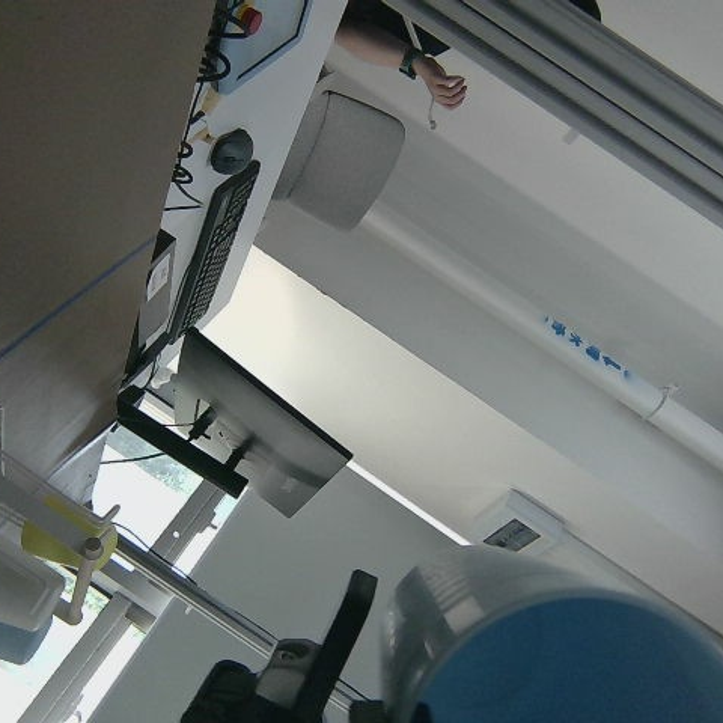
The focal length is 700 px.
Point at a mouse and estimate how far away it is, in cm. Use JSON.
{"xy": [229, 157], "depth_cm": 110.7}
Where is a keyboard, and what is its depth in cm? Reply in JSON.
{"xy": [229, 199], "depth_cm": 126.1}
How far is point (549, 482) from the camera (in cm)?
254.4
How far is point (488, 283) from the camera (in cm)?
254.7
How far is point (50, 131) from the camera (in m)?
0.498
